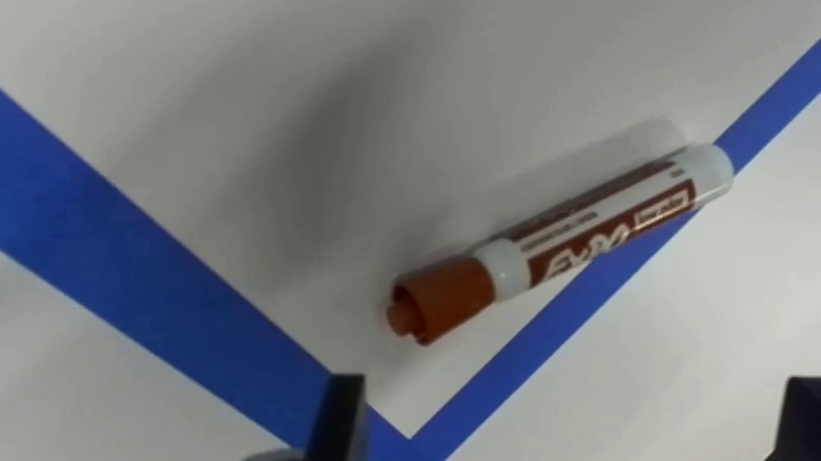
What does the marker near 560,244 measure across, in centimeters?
1.8 centimeters.
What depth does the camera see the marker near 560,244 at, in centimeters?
21.8 centimeters.
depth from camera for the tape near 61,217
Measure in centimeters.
15.1 centimeters.
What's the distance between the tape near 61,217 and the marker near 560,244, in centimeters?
12.9 centimeters.
